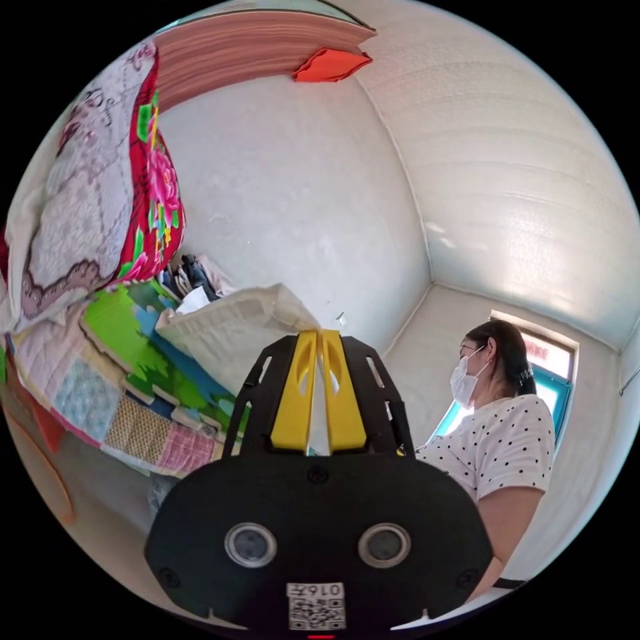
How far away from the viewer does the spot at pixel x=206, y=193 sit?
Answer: about 97 cm
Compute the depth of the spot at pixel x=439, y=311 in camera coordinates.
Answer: about 342 cm
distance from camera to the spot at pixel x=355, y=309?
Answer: about 236 cm
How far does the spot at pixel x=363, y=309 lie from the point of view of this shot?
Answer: about 247 cm
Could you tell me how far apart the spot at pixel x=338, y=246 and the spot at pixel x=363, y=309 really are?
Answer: about 95 cm
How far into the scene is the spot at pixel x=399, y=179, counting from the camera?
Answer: about 202 cm
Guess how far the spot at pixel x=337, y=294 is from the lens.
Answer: about 207 cm
